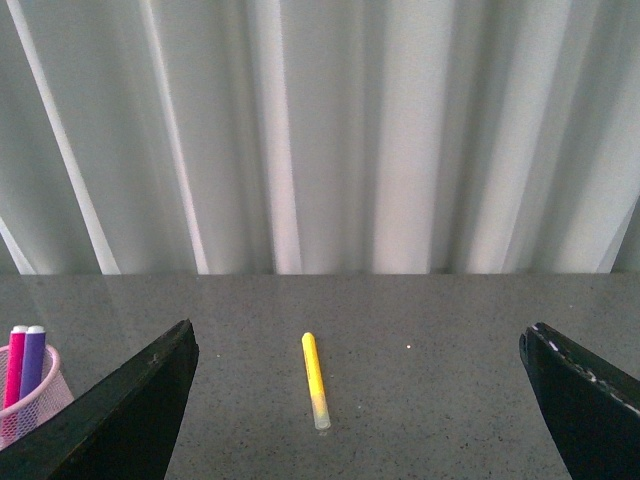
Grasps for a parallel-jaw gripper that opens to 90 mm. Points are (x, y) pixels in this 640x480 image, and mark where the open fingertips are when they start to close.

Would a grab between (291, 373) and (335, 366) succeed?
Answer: Yes

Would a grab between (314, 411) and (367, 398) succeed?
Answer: No

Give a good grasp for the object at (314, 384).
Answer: [[298, 378], [330, 374]]

